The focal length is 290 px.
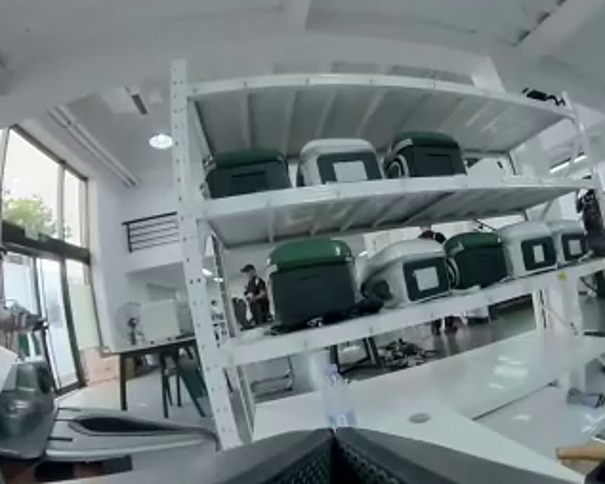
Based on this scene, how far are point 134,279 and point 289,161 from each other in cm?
581.8

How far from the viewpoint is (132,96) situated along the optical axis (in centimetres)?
421.1

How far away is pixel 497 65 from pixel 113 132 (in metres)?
6.171

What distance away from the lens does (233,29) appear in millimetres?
1572

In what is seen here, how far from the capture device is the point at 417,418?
60.9 centimetres

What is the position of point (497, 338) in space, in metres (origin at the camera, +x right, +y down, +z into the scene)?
(2.017, 0.963, 2.467)

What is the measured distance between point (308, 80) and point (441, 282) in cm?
87.9

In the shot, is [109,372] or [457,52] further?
[109,372]

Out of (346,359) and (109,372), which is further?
(109,372)

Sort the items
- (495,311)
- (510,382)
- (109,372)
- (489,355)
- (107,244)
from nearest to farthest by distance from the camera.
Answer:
(510,382)
(489,355)
(495,311)
(109,372)
(107,244)

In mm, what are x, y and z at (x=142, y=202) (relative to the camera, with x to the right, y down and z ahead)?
(-3596, -941, 6223)

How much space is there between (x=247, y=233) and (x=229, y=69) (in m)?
1.251

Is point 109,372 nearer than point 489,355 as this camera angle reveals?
No

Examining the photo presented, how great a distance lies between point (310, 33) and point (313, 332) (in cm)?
172.5

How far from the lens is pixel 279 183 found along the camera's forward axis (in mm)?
991

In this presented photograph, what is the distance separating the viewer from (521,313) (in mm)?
3059

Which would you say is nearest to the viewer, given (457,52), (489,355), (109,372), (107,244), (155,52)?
(489,355)

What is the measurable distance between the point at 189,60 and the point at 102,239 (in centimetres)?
530.3

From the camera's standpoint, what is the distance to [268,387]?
8.573 ft

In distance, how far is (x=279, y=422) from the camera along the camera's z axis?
0.935 m

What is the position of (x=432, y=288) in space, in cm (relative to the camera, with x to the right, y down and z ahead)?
(48.3, 16.8, 99.5)

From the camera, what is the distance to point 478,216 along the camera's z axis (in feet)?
5.056

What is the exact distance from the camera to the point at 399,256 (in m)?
0.979
